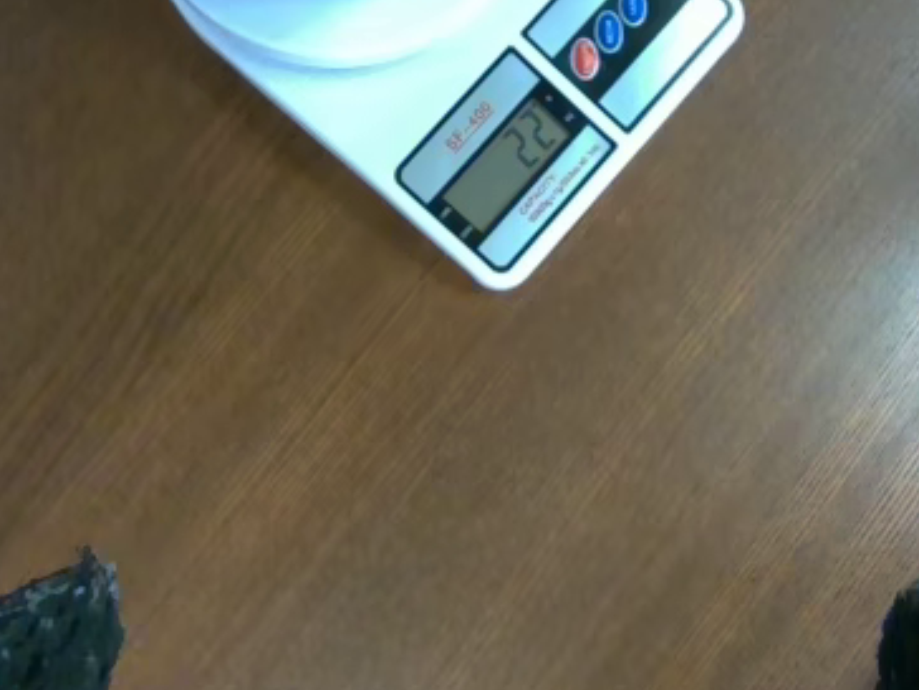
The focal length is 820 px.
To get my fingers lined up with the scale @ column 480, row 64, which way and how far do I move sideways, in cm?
left 1.2
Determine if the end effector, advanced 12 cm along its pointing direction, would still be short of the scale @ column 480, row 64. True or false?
True
